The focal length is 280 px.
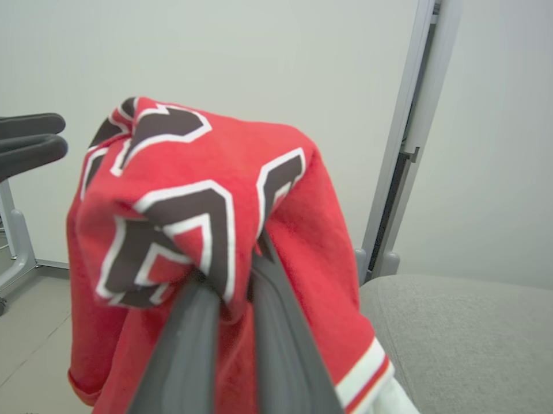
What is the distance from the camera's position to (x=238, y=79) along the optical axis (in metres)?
0.589

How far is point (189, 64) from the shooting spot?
577mm

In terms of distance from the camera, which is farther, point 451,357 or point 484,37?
point 484,37

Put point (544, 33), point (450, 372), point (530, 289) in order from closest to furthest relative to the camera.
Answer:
point (450, 372) < point (530, 289) < point (544, 33)

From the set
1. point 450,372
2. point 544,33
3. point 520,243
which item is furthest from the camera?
point 520,243

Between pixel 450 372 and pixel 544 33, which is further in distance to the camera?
pixel 544 33

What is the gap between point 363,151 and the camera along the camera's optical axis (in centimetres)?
64.6

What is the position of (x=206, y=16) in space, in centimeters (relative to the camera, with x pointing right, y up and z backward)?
(-14.0, 38.2, -54.3)

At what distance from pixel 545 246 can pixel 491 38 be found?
1.632ft

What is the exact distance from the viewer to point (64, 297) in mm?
755

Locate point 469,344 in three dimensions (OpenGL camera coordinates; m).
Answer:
(0.208, -0.150, -0.328)

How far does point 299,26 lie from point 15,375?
952 mm

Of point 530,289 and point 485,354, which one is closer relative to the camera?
point 485,354

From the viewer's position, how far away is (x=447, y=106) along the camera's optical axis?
1.992ft

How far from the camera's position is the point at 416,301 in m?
0.403

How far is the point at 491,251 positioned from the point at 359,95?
49.8 cm

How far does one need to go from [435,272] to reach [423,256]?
2.34 inches

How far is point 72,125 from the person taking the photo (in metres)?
0.622

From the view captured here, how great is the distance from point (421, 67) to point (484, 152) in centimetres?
22.4

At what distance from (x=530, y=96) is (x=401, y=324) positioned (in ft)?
1.788

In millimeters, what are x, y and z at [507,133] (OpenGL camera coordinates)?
(469, 150, -623)

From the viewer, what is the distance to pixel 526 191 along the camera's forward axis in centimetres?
66.9

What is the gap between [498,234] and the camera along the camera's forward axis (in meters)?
0.712
